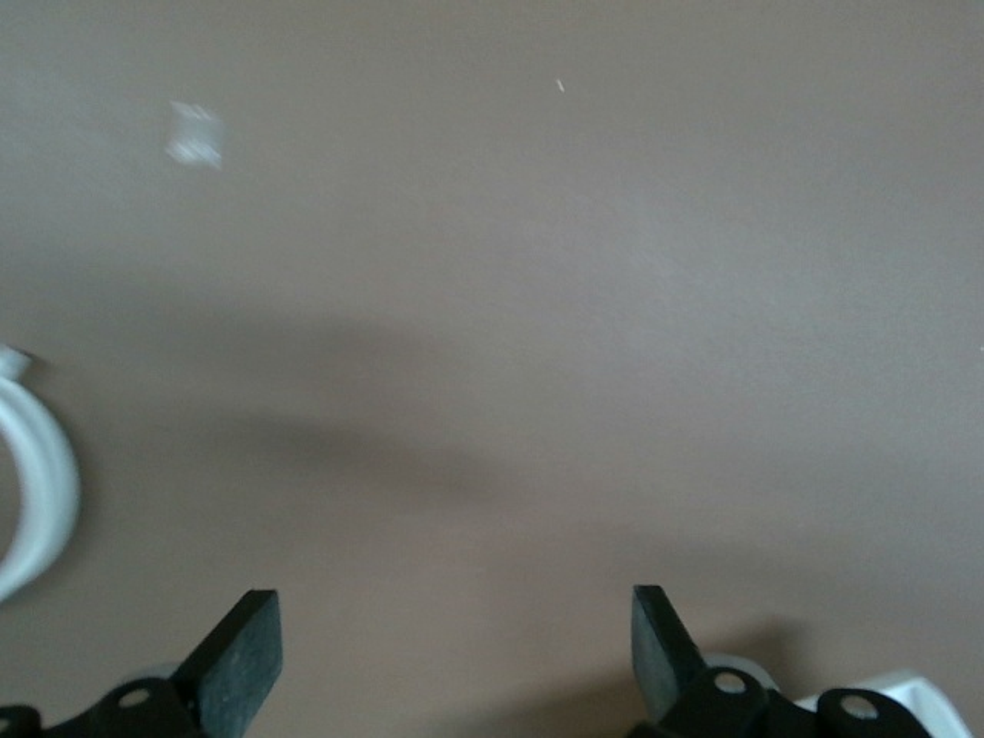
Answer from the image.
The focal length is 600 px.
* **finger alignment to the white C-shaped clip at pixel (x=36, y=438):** 262 millimetres to the left and 9 millimetres up
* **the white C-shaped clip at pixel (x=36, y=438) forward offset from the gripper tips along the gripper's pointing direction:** 186 millimetres
